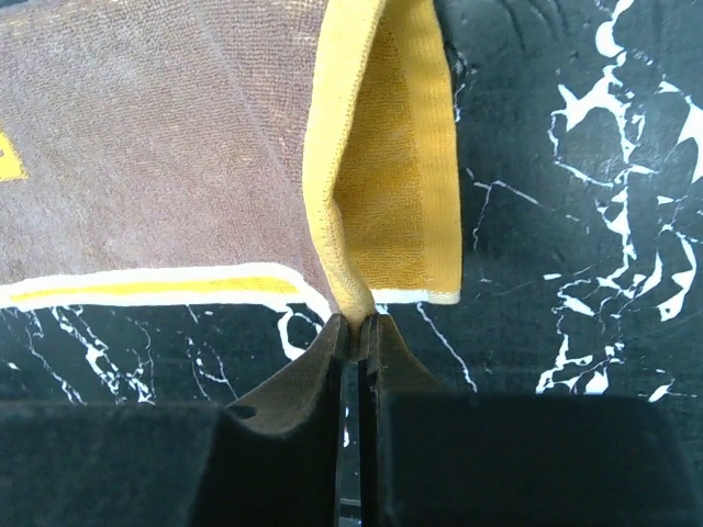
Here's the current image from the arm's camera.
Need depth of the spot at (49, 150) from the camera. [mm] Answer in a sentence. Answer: The camera sees the spot at (49, 150) at a depth of 218 mm.
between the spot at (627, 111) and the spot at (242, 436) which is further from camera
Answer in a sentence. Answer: Of the pair the spot at (627, 111) and the spot at (242, 436), the one farther out is the spot at (627, 111).
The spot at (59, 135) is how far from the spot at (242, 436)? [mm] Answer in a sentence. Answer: The 3D distance between the spot at (242, 436) and the spot at (59, 135) comes to 217 mm.
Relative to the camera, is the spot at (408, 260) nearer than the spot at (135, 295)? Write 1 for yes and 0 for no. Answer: 1
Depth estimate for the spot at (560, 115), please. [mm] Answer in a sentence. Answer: In this image, the depth of the spot at (560, 115) is roughly 151 mm.
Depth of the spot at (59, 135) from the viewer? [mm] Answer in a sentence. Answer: The spot at (59, 135) is at a depth of 212 mm.
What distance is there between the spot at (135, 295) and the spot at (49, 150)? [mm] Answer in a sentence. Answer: distance from the spot at (135, 295) to the spot at (49, 150) is roughly 77 mm
